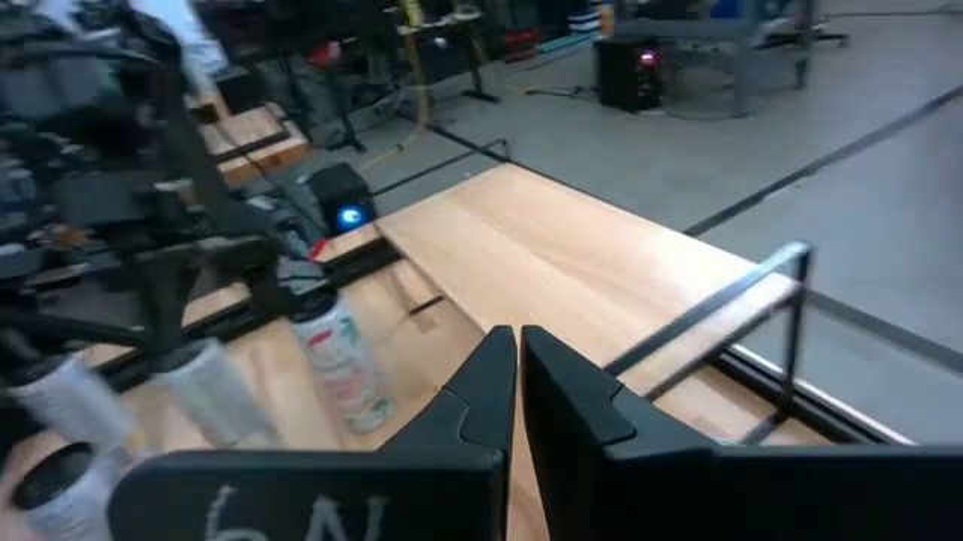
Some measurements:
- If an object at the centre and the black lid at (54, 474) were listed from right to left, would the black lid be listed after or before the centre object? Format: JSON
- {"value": "after"}
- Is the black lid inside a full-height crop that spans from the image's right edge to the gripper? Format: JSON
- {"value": "no"}
